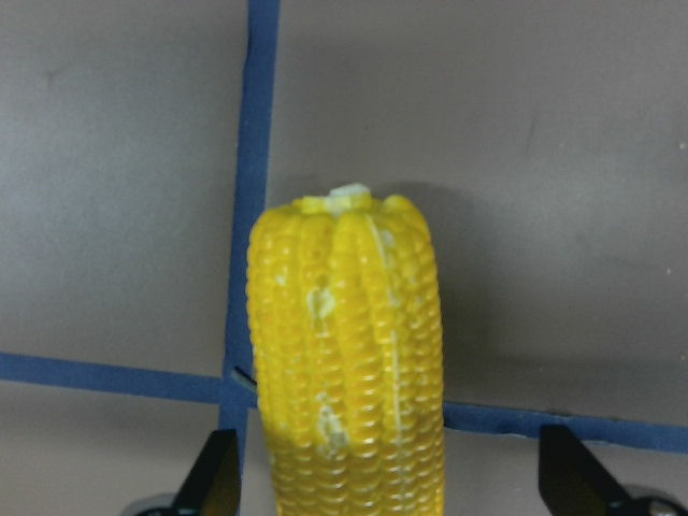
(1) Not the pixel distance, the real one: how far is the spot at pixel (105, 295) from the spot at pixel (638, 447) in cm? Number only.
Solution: 19.1
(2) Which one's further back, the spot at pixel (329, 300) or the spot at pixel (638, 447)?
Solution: spot at pixel (638, 447)
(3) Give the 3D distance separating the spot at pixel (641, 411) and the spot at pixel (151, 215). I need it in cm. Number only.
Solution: 17.9
